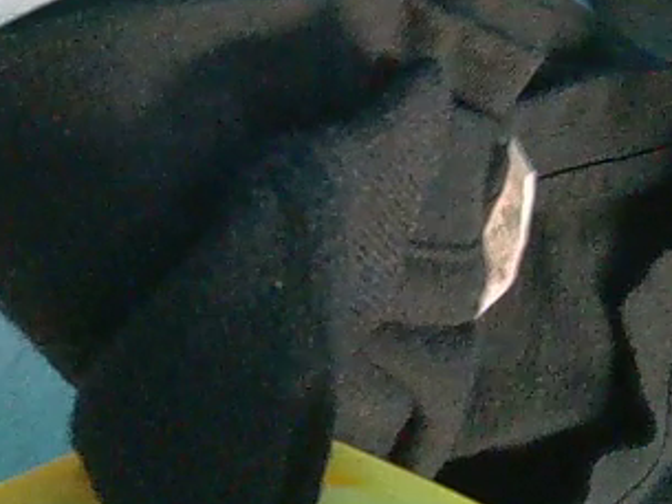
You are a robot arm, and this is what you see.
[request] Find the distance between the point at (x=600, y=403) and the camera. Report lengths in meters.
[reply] 0.208 m from the camera.
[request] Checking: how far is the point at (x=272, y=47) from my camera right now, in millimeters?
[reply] I'd say 95 mm.
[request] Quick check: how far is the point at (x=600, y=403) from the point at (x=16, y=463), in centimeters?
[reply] They're about 17.8 cm apart.
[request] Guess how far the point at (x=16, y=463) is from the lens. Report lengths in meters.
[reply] It's 0.274 m away.
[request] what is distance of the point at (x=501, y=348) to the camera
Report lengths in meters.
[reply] Around 0.198 m.
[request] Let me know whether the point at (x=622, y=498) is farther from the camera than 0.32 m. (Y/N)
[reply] N.
